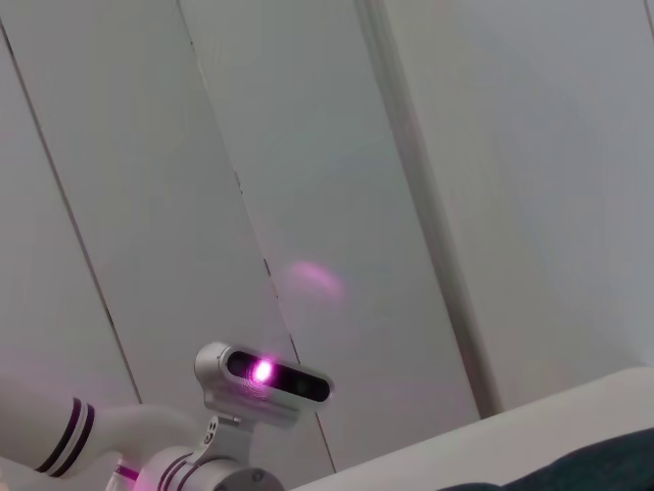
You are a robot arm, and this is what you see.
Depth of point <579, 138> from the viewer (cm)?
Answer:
71.6 centimeters
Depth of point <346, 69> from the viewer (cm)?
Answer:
128.0 centimeters
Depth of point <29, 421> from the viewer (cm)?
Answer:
37.1 centimeters
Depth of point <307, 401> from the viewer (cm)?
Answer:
36.9 centimeters
